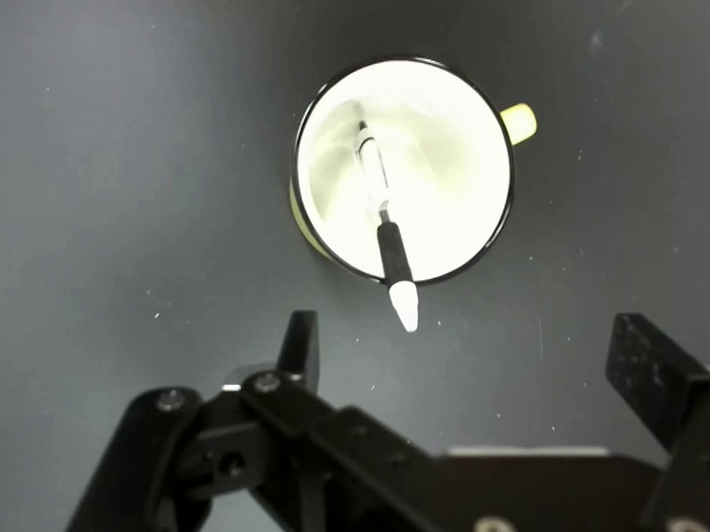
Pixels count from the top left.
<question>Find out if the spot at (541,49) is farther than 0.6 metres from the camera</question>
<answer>no</answer>
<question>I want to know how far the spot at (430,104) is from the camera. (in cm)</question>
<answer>~22.7 centimetres</answer>
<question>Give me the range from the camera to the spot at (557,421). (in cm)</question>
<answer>~33.7 centimetres</answer>
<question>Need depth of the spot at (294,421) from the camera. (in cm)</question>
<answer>~9.9 centimetres</answer>
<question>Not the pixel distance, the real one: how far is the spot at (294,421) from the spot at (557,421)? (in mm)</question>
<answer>~284 millimetres</answer>
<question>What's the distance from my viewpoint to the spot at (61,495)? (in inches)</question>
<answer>~11.2 inches</answer>
